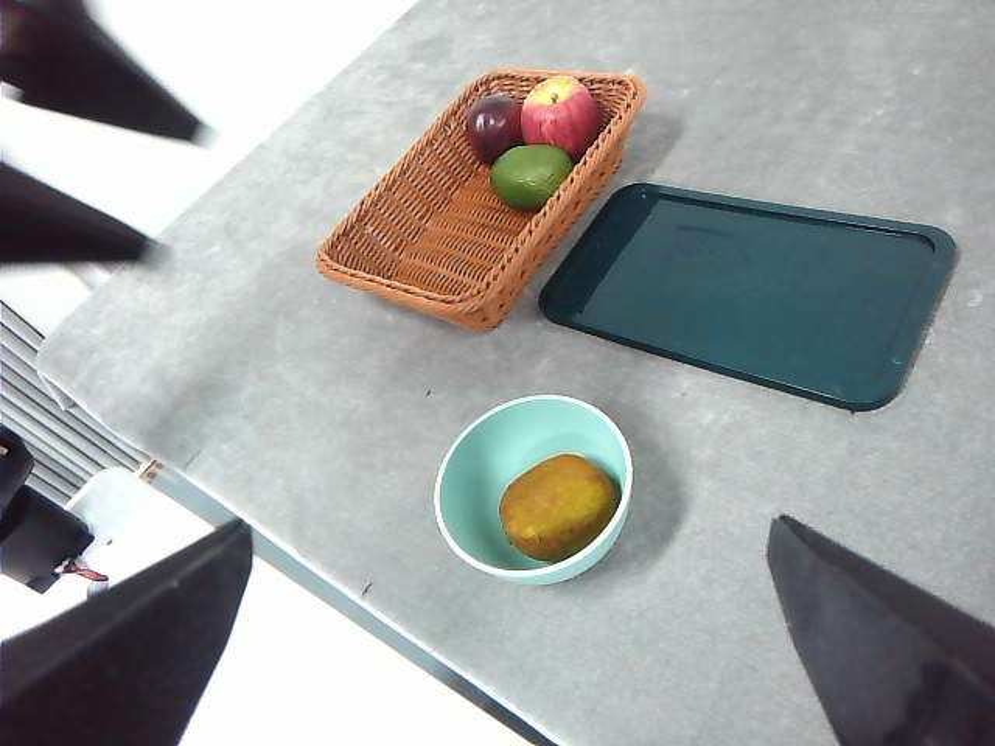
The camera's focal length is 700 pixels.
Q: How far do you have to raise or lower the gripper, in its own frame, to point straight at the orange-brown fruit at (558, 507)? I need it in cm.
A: down by 14.8
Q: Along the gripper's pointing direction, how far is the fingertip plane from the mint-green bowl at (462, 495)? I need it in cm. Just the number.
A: 27.7
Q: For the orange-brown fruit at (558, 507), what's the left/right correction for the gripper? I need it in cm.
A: right by 2.8
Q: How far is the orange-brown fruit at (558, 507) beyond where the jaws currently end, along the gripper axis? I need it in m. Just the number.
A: 0.245
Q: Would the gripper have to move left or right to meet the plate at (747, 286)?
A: right
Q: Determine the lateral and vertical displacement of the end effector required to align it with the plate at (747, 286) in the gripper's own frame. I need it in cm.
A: right by 17.3; down by 5.6
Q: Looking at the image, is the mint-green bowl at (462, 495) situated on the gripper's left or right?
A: left
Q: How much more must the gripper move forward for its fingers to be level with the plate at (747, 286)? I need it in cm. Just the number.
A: 39.8
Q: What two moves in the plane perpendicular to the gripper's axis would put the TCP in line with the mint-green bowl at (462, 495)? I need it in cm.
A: left by 3.0; down by 15.9
